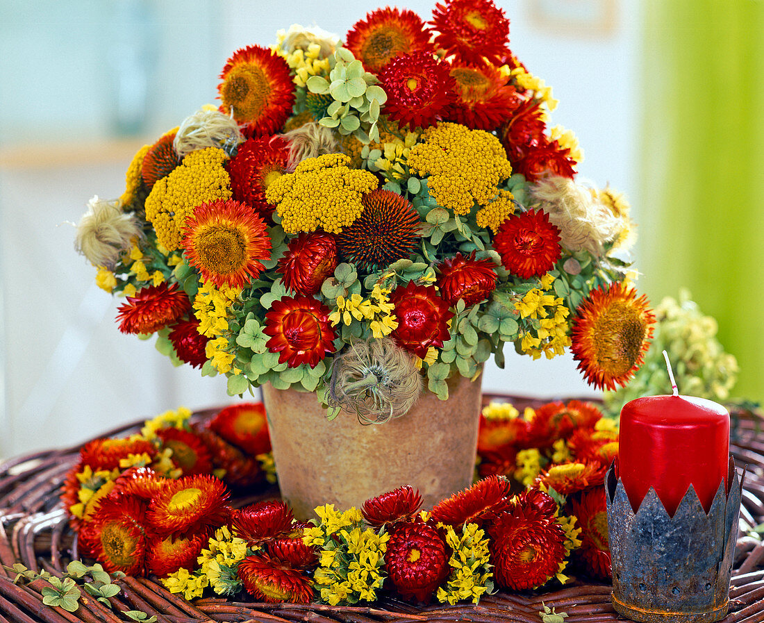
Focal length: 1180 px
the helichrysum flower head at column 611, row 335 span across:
6.5 centimetres
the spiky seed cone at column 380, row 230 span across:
4.8 centimetres
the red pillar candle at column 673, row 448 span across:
6.2 centimetres
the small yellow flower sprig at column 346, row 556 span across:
4.3 centimetres
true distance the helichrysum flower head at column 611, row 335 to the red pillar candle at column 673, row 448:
10.2 centimetres
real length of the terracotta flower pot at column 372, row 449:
12.7 centimetres
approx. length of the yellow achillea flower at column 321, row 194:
6.3 centimetres
